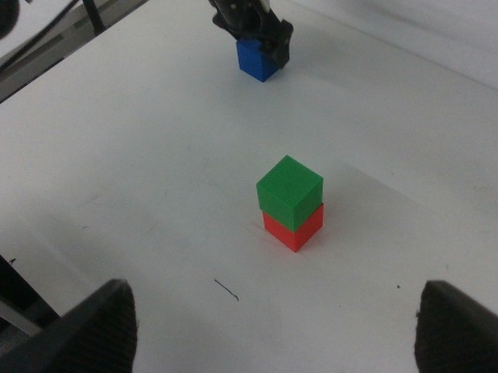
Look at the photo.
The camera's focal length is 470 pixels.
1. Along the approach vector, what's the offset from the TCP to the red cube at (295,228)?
around 35.3 cm
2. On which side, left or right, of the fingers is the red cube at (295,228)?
right
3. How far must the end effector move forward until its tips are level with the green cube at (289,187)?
around 34.6 cm
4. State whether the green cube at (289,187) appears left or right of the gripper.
right
